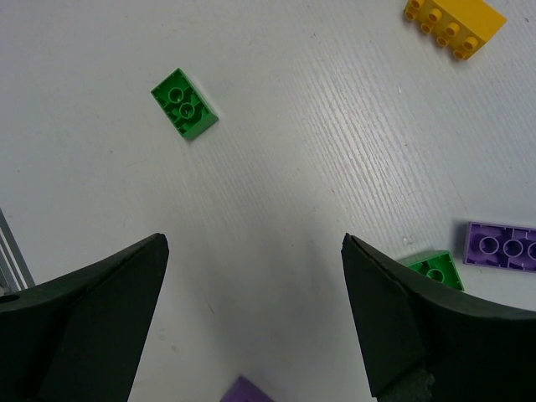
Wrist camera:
> If the photo is rotated 90 degrees clockwise, which ends up farther left: the green brick at pixel <177, 96> or the purple brick at pixel <496, 246>?
the purple brick
> From the camera's view, which side of the yellow lego at pixel <462, 24> faces away from the green brick at pixel <177, 96>, left or right, so a sideways reach there won't hit the green brick at pixel <177, 96>?
right
> If this photo were flipped vertically, which side would the purple brick at pixel <496, 246> be on, left or right?
right
> In a top-to-bottom list of what's in the photo, would the yellow lego at pixel <462, 24> be placed ahead of the green brick at pixel <177, 96>?
yes
> If you pan a magnifier upward starting at the photo's bottom edge, which of the yellow lego at pixel <462, 24> or the purple brick at pixel <496, 246> does it pass over first?
the purple brick
> A point one quarter of the way from the green brick at pixel <177, 96> toward the purple brick at pixel <496, 246> lies on which side of the green brick at pixel <177, 96>, right or left?
right
